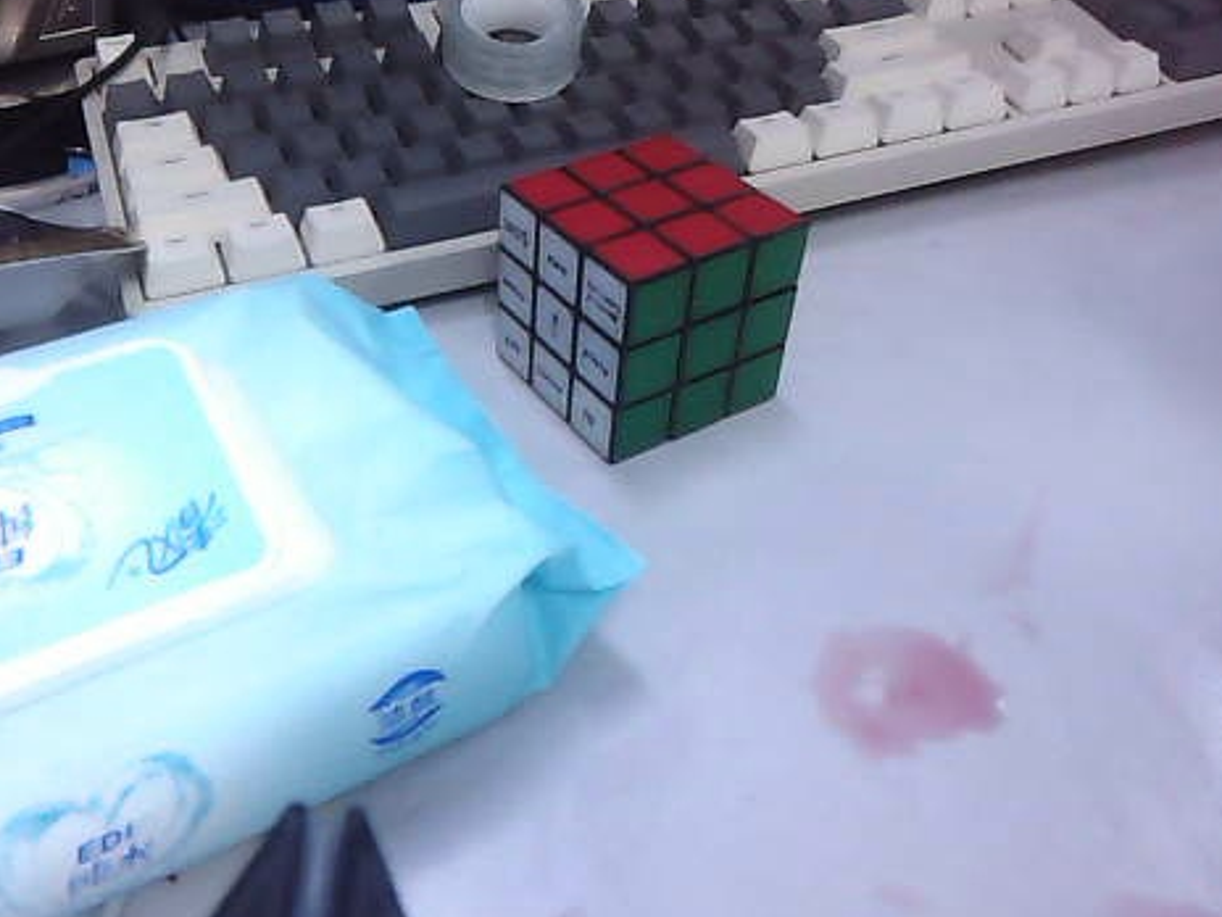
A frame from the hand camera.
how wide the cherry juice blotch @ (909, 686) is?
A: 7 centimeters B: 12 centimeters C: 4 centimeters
C: 4 centimeters
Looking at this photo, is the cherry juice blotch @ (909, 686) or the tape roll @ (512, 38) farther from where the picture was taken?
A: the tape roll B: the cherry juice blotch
A: the tape roll
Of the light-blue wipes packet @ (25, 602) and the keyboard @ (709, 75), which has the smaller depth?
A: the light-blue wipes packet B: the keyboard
A: the light-blue wipes packet
